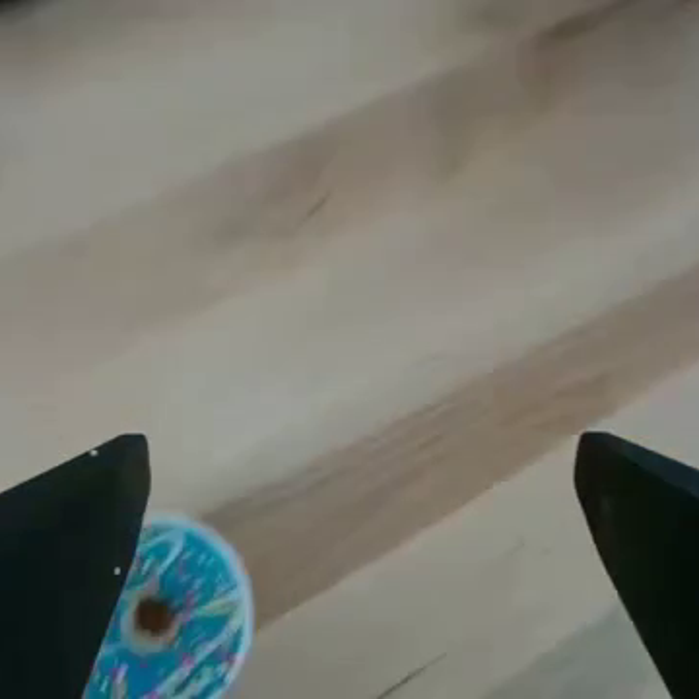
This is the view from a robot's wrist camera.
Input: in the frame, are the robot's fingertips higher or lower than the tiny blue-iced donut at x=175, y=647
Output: The robot's fingertips are higher in the frame.
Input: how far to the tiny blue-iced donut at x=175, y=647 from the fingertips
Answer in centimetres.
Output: I estimate 7.4 cm.
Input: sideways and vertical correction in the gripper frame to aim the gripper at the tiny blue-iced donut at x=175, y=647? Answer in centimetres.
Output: The gripper should go 4.2 cm to the left and 5.8 cm down.
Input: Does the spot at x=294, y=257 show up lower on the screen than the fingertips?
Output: No.
